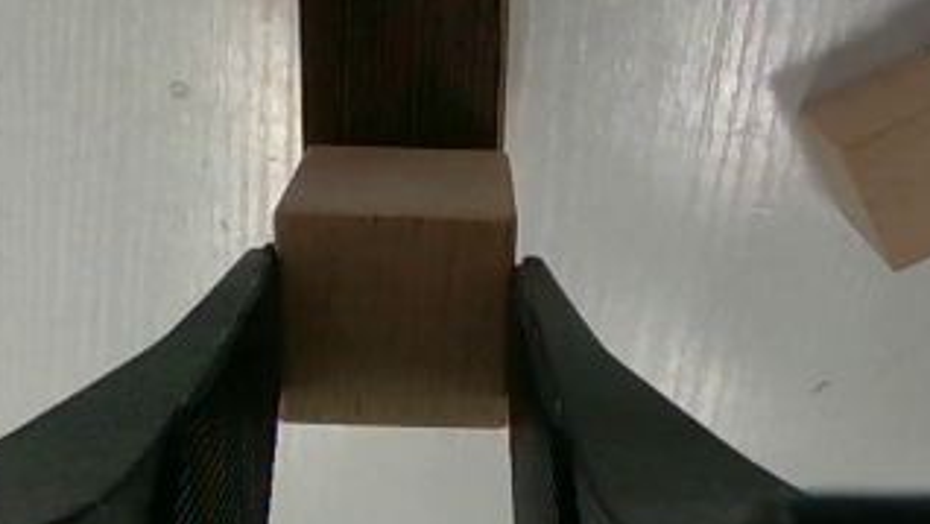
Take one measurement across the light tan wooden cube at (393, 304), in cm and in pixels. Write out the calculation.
Real span ≈ 3.7 cm
Endpoints: (390, 426), (398, 151)
Span in the image = √((398 − 390)² + (426 − 151)²) = 275 px
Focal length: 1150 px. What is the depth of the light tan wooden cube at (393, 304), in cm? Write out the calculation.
Distance from the camera = focal length × real span / span in the image = 1150 × 3.7 / 275 = 15.5 cm
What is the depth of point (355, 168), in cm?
15.7
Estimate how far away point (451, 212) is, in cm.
14.2
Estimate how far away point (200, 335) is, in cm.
11.4
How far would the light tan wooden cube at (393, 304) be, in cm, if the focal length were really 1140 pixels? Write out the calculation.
Distance from the camera = focal length × real span / span in the image = 1140 × 3.7 / 275 = 15.3 cm
